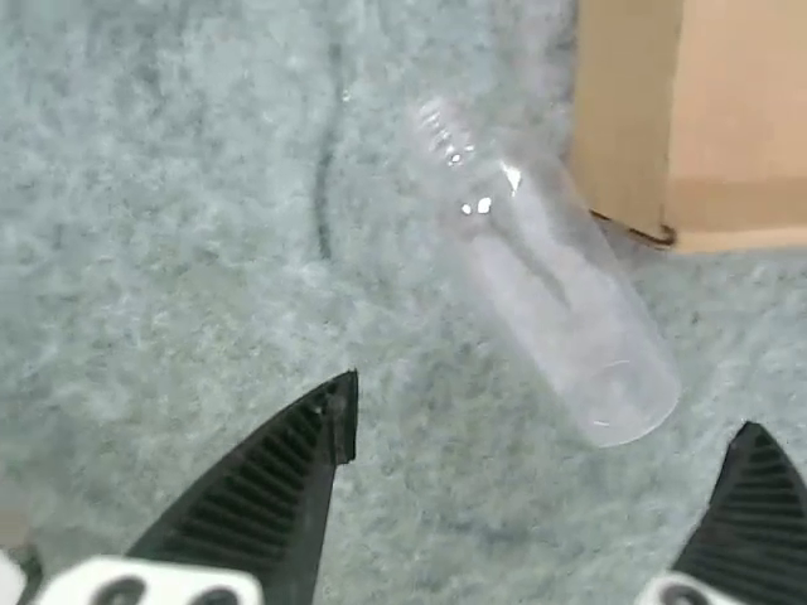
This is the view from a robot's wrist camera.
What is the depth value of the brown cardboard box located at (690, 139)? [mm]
Somewhere near 183mm.
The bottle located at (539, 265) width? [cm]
Maybe 4.6cm.
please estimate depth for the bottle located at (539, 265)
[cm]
The depth is 18.6cm.
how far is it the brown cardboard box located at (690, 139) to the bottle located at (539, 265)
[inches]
I'd say 2.4in.
